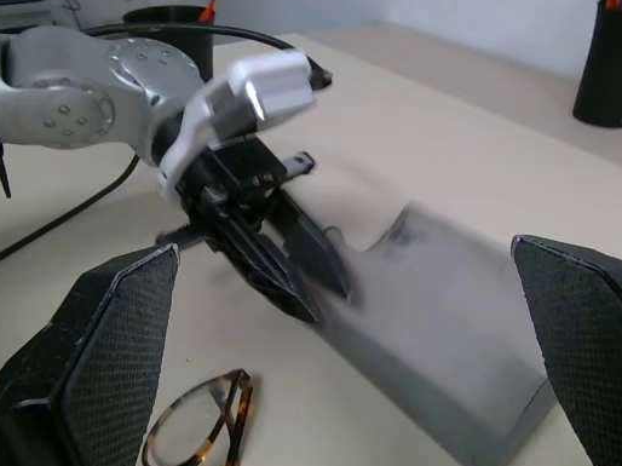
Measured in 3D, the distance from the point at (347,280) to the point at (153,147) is 14 centimetres.
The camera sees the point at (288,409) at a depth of 24 centimetres.
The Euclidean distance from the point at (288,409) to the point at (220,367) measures 4 centimetres.
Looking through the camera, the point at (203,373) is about 25 centimetres away.
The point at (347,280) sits 28 centimetres from the camera.
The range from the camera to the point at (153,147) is 28 centimetres.
